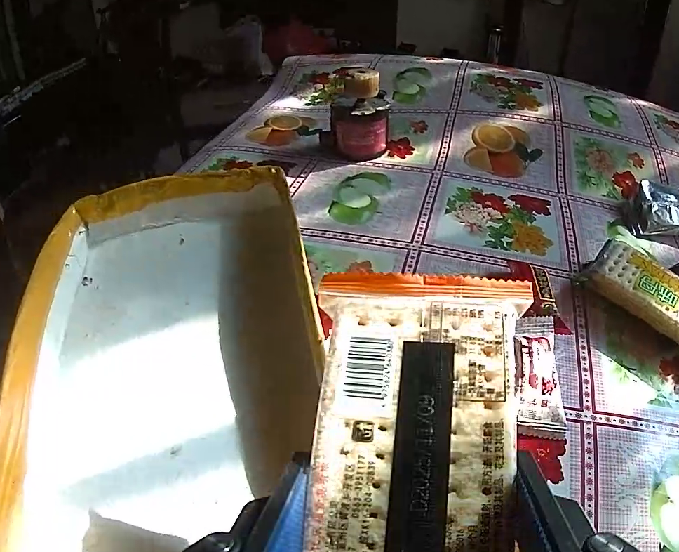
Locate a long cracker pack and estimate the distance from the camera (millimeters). [414, 472], 97 millimetres
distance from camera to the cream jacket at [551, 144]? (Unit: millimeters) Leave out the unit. no cream jacket visible
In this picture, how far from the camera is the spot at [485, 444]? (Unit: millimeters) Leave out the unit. 99
